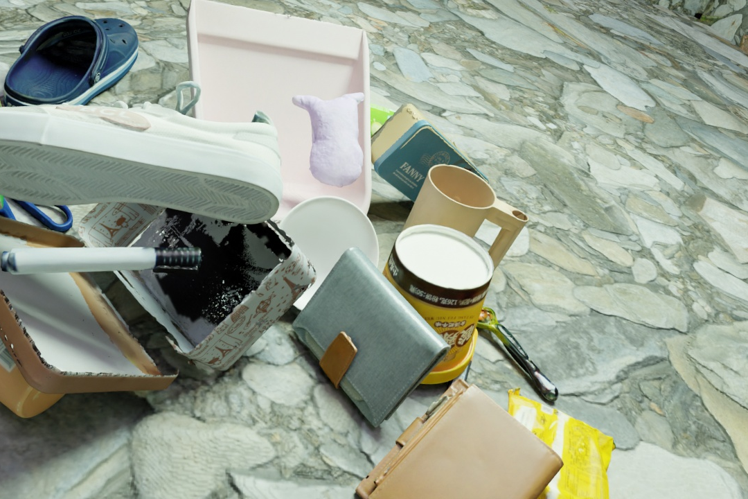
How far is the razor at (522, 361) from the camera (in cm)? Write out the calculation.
Edges: (480, 314), (558, 397)
Real size across the view ≈ 12.1 cm
Apparent size = sqrt((558 - 480)^2 + (397 - 314)^2) = 114 px
Focal length ≈ 640 px
Distance from the camera = focal length * real size / apparent size = 640 * 12.1 / 114 = 67.9 cm
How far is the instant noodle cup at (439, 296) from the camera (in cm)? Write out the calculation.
Edges: (441, 225), (441, 381)
Real size across the view ≈ 15.0 cm
Apparent size = 381 - 225 = 156 px
Distance from the camera = focal length * real size / apparent size = 640 * 15.0 / 156 = 61.5 cm
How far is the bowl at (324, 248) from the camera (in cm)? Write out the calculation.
Edges: (293, 305), (378, 257)
Real size across the view ≈ 10.1 cm
Apparent size = sqrt((378 - 293)^2 + (305 - 257)^2) = 98 px
Distance from the camera = focal length * real size / apparent size = 640 * 10.1 / 98 = 66.0 cm
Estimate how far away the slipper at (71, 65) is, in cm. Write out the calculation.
Edges: (13, 63), (134, 61)
Real size across the view ≈ 15.4 cm
Apparent size = sqrt((134 - 13)^2 + (63 - 61)^2) = 121 px
Distance from the camera = focal length * real size / apparent size = 640 * 15.4 / 121 = 81.5 cm
